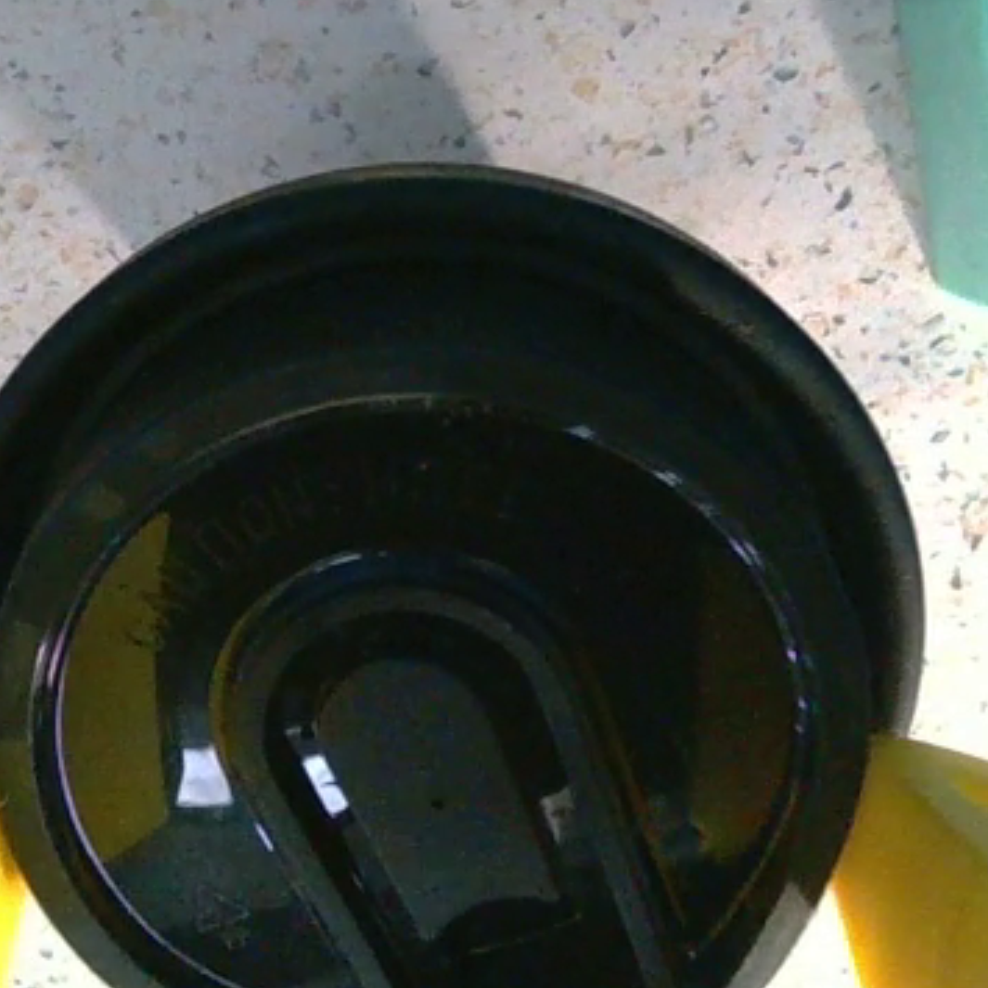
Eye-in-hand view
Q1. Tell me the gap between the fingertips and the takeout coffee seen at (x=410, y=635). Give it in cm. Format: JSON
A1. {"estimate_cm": 1.9}

